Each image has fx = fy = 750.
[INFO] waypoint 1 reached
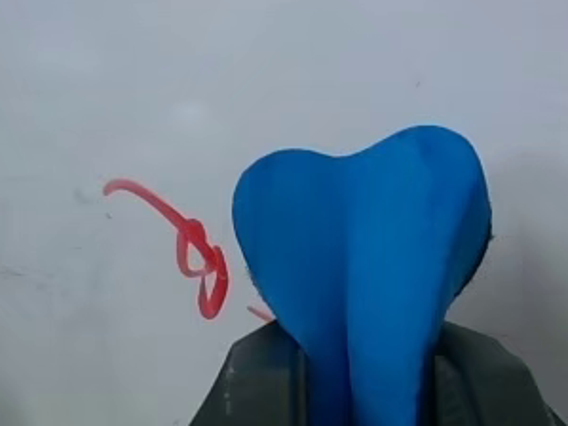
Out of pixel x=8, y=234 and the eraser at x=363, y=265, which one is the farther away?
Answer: pixel x=8, y=234
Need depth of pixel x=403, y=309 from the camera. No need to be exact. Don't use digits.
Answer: eight centimetres
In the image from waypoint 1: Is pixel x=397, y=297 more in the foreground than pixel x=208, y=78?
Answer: yes
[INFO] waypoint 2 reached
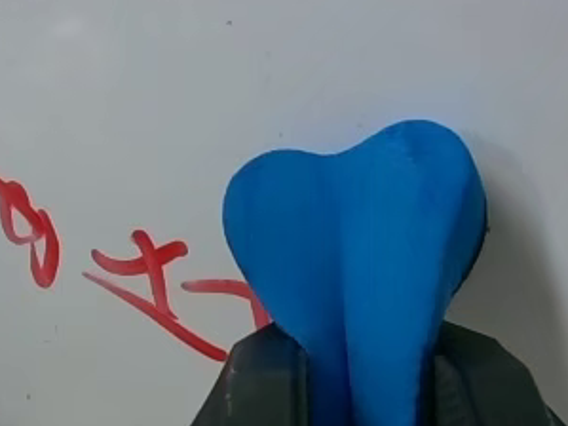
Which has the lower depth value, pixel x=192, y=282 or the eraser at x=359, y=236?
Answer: the eraser at x=359, y=236
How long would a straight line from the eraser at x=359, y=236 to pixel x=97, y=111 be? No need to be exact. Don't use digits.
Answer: five centimetres
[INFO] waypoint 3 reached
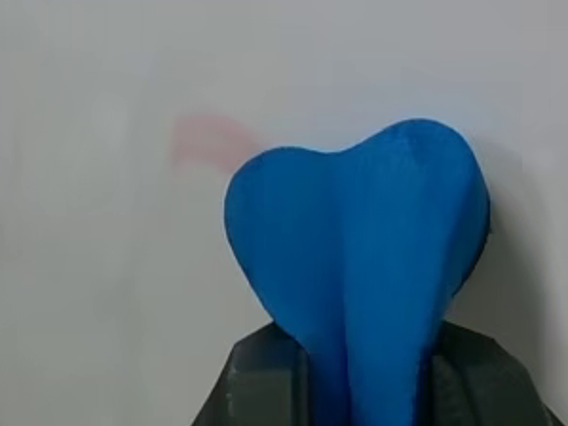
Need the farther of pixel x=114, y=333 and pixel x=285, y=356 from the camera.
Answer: pixel x=114, y=333
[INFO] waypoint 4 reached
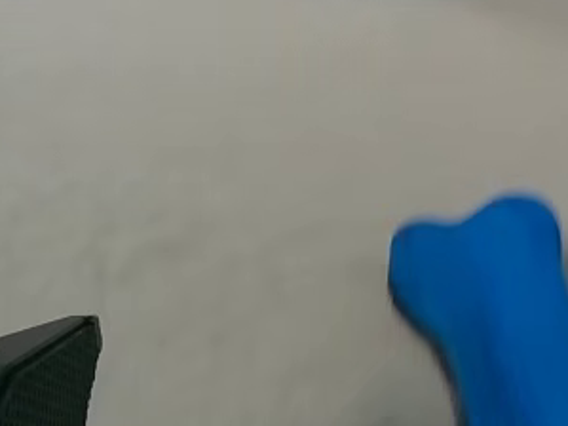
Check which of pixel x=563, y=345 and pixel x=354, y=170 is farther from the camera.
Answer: pixel x=354, y=170
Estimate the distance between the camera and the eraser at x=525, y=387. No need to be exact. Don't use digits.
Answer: fourteen centimetres
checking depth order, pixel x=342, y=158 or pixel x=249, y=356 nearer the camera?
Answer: pixel x=249, y=356
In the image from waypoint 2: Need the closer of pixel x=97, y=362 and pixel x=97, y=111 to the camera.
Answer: pixel x=97, y=111
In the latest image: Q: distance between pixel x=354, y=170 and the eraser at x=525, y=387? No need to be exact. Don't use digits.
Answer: eight centimetres
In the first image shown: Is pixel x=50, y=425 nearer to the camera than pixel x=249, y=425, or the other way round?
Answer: pixel x=249, y=425
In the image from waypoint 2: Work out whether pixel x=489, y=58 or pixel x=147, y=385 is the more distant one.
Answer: pixel x=147, y=385
